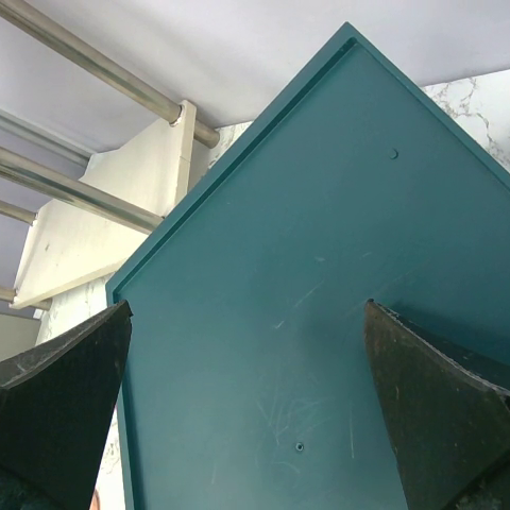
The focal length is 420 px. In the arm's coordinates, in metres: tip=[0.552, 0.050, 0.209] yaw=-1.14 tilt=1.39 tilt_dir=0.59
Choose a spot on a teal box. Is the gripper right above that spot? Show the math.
Teal box: pixel (354, 196)
Spot straight below the gripper: (304, 334)
Offset right in the picture: about 0.032 m
Offset up in the picture: about 0.055 m
Picture right, in the arm's axes = (cos(yaw), sin(yaw)) = (cos(-1.14), sin(-1.14)) = (0.418, -0.909)
Picture up, in the arm's axes = (-sin(yaw), cos(yaw)) = (0.909, 0.418)
Move = offset right * picture right + offset up * picture up = 0.032 * (0.418, -0.909) + 0.055 * (0.909, 0.418) = (0.063, -0.006) m
Target = tip + move = (0.552, 0.050) + (0.063, -0.006) = (0.615, 0.044) m
Length of the move = sqrt(0.063^2 + (-0.006)^2) = 0.063 m
Lined up (within 0.02 m)? 0.063 >= 0.02, so no
